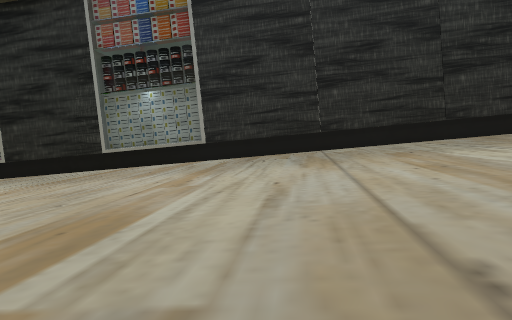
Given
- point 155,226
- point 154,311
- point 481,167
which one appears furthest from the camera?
point 481,167

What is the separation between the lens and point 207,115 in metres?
1.812

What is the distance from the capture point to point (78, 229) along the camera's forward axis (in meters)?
0.425

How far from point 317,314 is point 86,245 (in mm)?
268

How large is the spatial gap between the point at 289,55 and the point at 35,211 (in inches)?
55.25

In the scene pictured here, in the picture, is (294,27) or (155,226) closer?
(155,226)

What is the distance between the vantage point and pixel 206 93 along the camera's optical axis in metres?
1.804

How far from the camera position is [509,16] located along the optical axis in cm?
158.3

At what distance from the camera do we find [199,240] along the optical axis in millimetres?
325

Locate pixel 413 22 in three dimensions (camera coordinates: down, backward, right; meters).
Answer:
(-0.663, -1.641, 0.760)

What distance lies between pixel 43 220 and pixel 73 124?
5.268 ft

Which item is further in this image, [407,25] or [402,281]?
[407,25]

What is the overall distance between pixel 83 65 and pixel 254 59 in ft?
3.142

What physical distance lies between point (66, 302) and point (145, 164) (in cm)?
174.2

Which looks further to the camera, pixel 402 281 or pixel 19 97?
pixel 19 97

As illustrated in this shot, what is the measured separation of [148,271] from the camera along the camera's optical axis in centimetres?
25.5

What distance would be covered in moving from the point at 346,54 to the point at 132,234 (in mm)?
1567

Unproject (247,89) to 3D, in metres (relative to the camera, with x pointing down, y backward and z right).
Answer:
(-0.367, -1.773, -0.044)

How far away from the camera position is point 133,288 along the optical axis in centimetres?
22.6

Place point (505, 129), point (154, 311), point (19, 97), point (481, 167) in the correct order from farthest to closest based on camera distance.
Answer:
point (19, 97)
point (505, 129)
point (481, 167)
point (154, 311)

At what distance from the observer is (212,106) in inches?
71.05

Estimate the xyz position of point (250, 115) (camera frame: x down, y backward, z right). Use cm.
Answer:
(-23.3, -178.1, -2.9)

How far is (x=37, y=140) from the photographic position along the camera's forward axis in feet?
6.424
